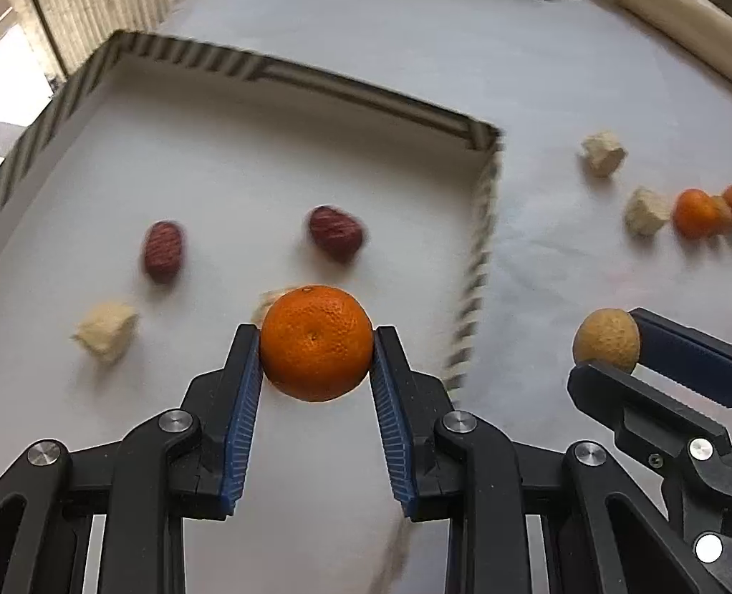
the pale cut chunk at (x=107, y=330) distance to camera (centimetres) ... 14.5
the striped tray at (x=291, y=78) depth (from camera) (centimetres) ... 19.9
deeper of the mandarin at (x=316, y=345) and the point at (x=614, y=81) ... point at (x=614, y=81)
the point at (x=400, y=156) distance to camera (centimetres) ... 21.9
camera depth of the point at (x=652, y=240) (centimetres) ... 23.6
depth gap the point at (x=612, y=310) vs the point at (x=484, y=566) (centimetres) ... 7.2
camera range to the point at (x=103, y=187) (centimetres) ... 18.9
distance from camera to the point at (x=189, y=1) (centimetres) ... 26.4
